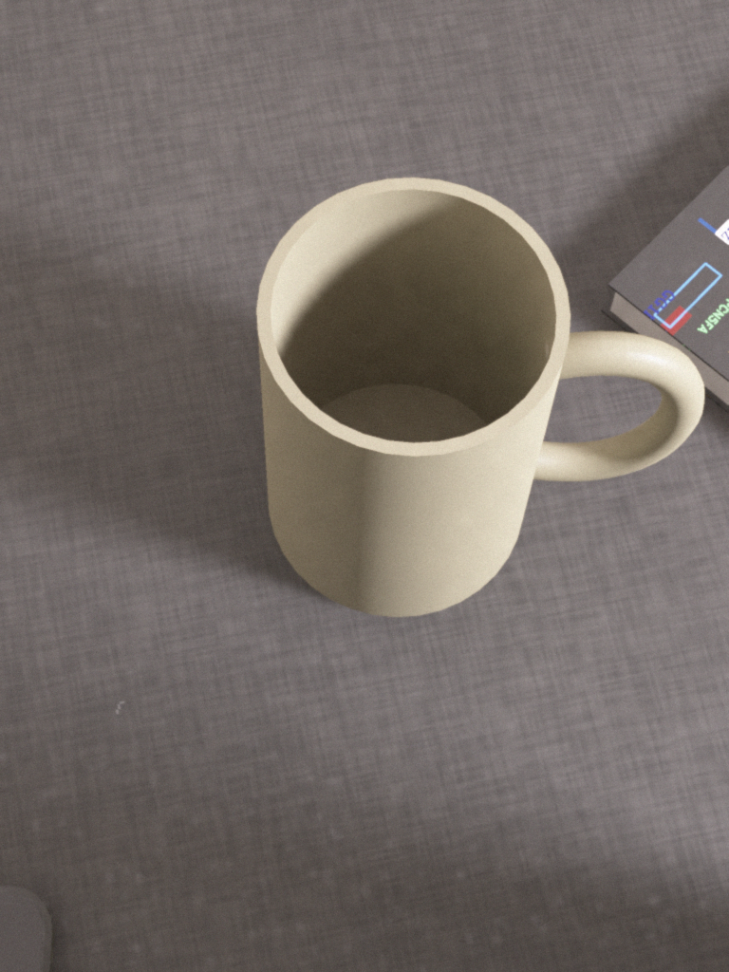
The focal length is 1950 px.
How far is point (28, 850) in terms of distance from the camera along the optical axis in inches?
18.73

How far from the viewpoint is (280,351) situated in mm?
456

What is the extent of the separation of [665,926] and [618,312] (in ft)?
0.544

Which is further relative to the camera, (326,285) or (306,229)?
(326,285)

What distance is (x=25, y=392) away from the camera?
52.4 cm

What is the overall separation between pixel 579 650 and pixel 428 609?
0.040 metres

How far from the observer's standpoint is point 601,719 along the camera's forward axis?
0.492 m

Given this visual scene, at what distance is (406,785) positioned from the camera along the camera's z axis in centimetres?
48.4

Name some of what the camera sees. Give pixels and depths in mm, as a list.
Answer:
- mug [429,362]: 508 mm

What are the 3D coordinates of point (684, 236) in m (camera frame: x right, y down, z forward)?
(0.087, -0.067, 0.529)

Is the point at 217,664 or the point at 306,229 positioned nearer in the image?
the point at 306,229

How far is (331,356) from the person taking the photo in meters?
0.495

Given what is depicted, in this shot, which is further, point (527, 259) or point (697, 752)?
point (697, 752)

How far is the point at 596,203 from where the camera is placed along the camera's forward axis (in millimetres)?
550

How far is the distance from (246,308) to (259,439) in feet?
0.129

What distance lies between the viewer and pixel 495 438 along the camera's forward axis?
410 millimetres

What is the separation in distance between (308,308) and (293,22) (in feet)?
0.476

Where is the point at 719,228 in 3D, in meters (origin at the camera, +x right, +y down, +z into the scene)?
(0.096, -0.070, 0.530)
